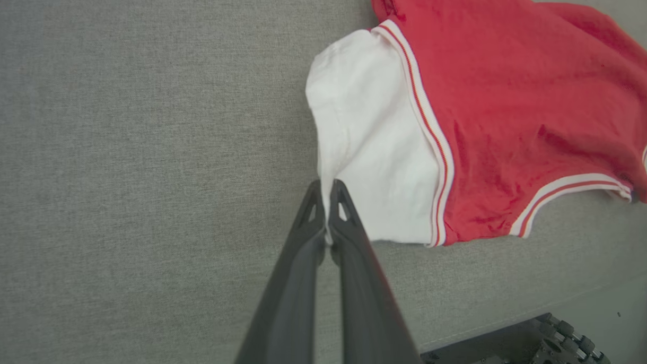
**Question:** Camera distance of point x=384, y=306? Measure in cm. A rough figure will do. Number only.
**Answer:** 6

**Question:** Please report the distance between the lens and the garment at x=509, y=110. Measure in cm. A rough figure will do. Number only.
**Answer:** 21

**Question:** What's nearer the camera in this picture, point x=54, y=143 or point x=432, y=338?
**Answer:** point x=54, y=143

